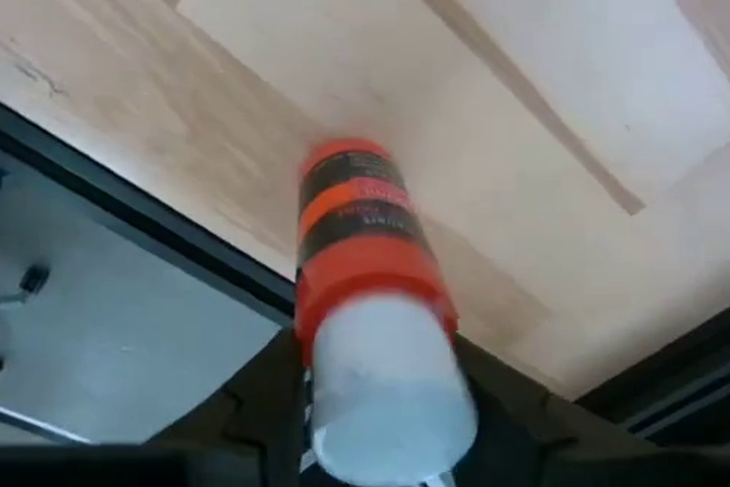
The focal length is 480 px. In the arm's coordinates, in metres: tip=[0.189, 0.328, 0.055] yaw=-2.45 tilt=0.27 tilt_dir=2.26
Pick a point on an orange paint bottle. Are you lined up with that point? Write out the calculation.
Orange paint bottle: at (363, 266)
Spot straight below the gripper: (360, 210)
Gap right in the image: about -0.003 m
Gap up in the image: about 0.029 m, ignoring height (the point only appears below the landing spot because of the viewpoint)
Image right, in the arm's axes = (cos(yaw), sin(yaw)) = (cos(-2.45), sin(-2.45)) = (-0.770, -0.638)
Image up, in the arm's axes = (-sin(yaw), cos(yaw)) = (0.638, -0.770)
Move = gap right * image right + gap up * image up = -0.003 * (-0.770, -0.638) + 0.029 * (0.638, -0.770) = (0.021, -0.020) m
Goal = tip + move = (0.189, 0.328) + (0.021, -0.020) = (0.210, 0.308) m
Length of the move = sqrt(0.021^2 + (-0.020)^2) = 0.029 m
Lined up (within 0.02 m)? 0.029 >= 0.02, so no
